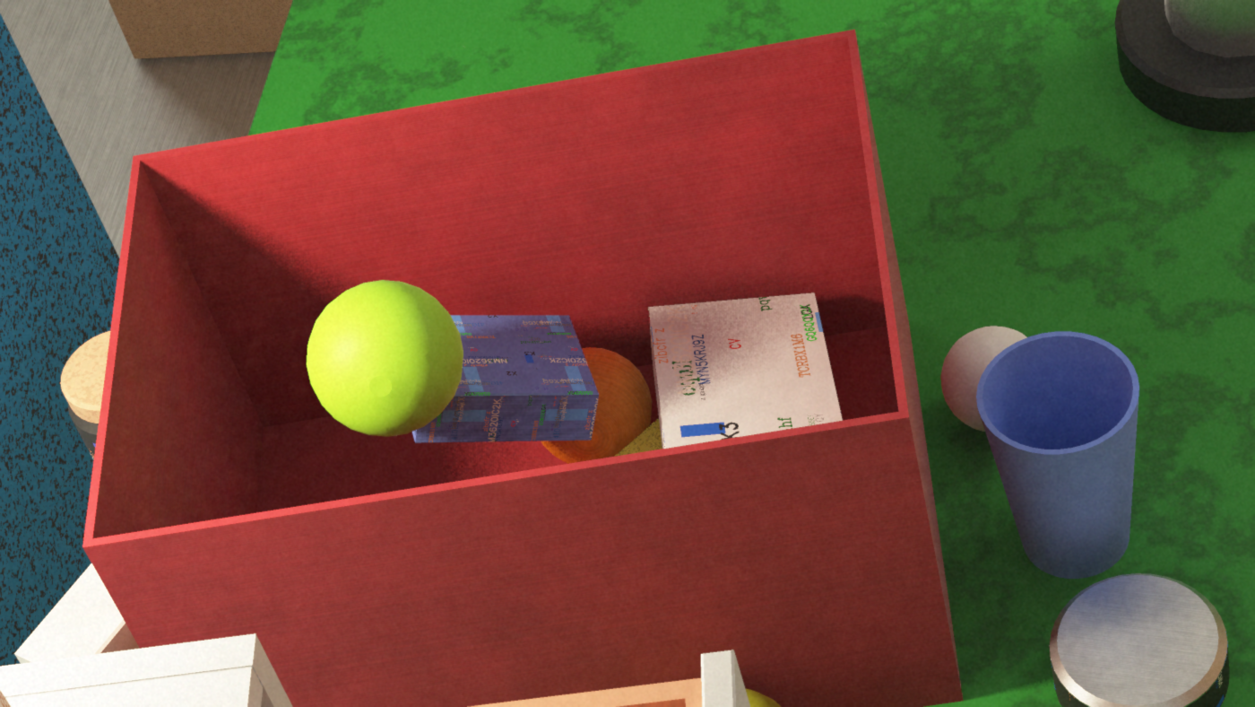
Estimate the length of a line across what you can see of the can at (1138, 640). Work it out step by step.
True size ≈ 8.4 cm
Endpoints: (1050, 640), (1226, 640)
Size in pixels = 1226 − 1050 = 176 px
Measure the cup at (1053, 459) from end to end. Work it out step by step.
True size ≈ 12.7 cm
Endpoints: (1046, 571), (1061, 332)
Size in pixels = √((1061 − 1046)² + (571 − 332)²) = 239 px
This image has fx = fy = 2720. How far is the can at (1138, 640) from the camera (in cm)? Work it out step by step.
Distance = focal length × true size / size in pixels = 2720 × 8.4 / 176 = 129.8 cm
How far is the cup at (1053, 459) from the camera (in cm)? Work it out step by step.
Distance = focal length × true size / size in pixels = 2720 × 12.7 / 239 = 144.5 cm
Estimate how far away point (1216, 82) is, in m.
1.557
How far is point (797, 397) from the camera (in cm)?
140.2
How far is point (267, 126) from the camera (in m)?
1.752
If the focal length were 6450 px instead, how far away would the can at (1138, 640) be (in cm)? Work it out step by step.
Distance = focal length × true size / size in pixels = 6450 × 8.4 / 176 = 307.8 cm
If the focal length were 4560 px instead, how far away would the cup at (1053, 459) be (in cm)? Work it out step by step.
Distance = focal length × true size / size in pixels = 4560 × 12.7 / 239 = 242.3 cm
